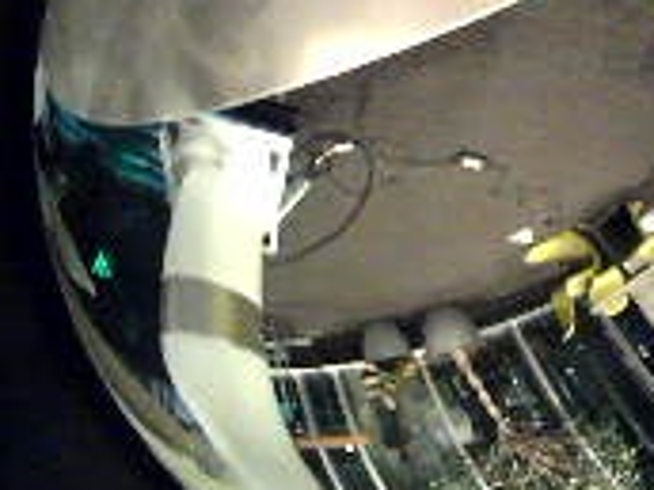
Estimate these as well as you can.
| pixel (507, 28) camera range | 25.3 inches |
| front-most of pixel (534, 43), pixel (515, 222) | pixel (534, 43) |
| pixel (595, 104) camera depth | 32.3 inches |
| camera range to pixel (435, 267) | 84.2 inches |
